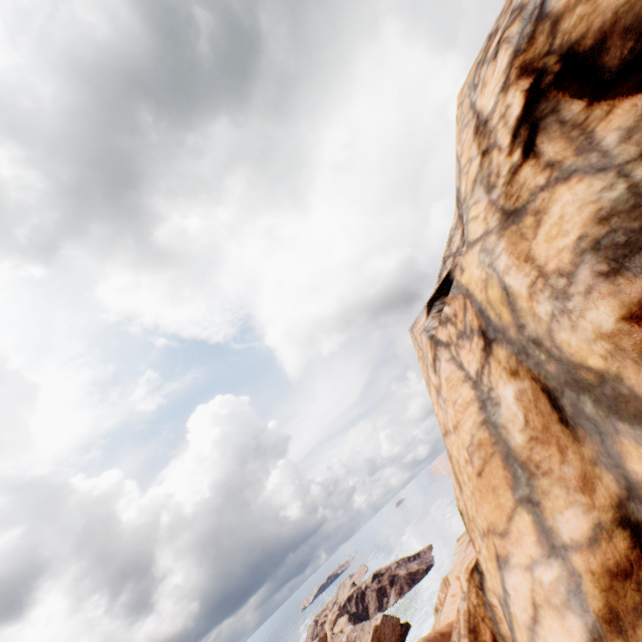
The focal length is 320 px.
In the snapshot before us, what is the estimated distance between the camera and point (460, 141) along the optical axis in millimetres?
4977

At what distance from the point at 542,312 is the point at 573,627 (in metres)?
2.34

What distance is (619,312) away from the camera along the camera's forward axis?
2.02 meters

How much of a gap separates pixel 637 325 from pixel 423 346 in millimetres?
4266

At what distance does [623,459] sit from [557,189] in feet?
6.83

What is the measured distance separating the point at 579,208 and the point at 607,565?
259 cm

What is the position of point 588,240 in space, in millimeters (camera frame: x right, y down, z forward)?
(1919, -580, 2305)

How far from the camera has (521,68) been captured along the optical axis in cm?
340

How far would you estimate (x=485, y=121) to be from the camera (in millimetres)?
3912

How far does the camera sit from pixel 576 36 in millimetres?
2908

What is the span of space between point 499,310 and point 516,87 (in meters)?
2.37

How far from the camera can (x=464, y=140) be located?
473 centimetres

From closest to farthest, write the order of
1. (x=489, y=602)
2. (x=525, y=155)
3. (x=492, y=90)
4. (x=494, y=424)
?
(x=525, y=155) < (x=494, y=424) < (x=492, y=90) < (x=489, y=602)

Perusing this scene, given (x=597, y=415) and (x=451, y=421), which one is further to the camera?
(x=451, y=421)

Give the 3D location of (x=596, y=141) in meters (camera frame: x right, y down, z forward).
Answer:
(2.15, -1.40, 2.50)

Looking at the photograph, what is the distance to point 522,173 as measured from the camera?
121 inches

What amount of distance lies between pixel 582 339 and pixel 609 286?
40cm

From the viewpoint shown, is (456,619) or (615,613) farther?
(456,619)

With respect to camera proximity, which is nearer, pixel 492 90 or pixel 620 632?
pixel 620 632

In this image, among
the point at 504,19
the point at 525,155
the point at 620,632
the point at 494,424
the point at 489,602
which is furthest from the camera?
the point at 489,602

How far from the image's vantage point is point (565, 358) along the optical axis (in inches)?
99.0

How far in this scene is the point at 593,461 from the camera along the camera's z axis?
244 cm

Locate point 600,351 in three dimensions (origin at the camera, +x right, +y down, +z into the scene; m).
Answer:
(1.86, 0.20, 2.14)
